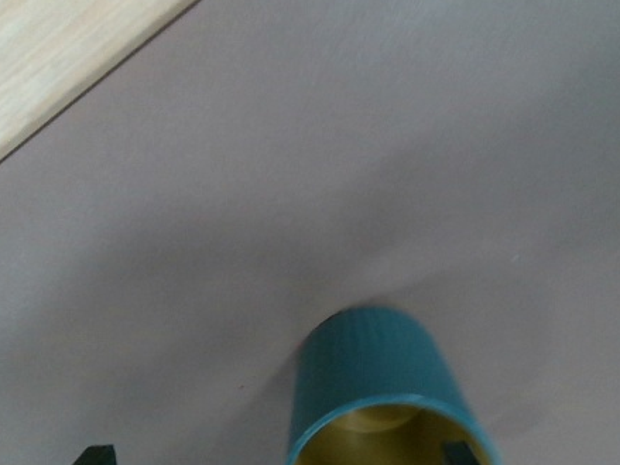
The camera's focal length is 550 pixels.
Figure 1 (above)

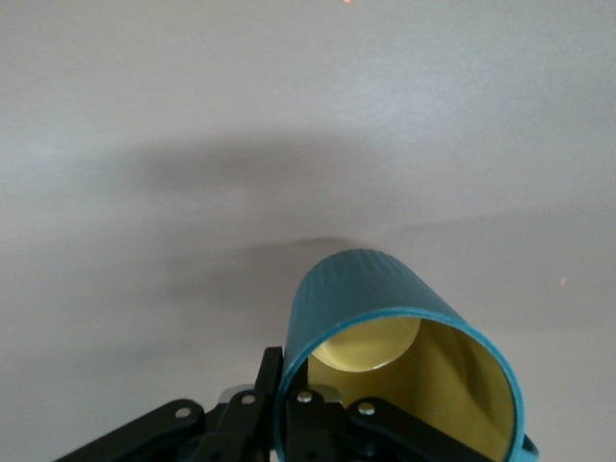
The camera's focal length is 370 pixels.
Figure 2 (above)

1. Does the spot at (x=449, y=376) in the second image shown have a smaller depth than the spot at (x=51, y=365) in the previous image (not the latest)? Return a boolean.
True
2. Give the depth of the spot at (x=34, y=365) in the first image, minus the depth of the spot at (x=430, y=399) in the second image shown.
110 mm.
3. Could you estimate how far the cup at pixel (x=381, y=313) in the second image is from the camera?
119 mm.
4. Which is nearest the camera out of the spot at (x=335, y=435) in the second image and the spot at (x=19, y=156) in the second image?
The spot at (x=335, y=435) in the second image.
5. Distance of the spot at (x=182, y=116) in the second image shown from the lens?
220 mm.
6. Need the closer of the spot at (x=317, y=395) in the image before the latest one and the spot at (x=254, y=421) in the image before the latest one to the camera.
The spot at (x=317, y=395) in the image before the latest one.
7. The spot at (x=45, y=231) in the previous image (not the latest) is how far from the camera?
271 mm.
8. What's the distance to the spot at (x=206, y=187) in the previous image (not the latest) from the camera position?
265 mm.
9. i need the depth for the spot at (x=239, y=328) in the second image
255 mm.
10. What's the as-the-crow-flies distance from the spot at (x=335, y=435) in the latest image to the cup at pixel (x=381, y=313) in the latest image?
38 mm.
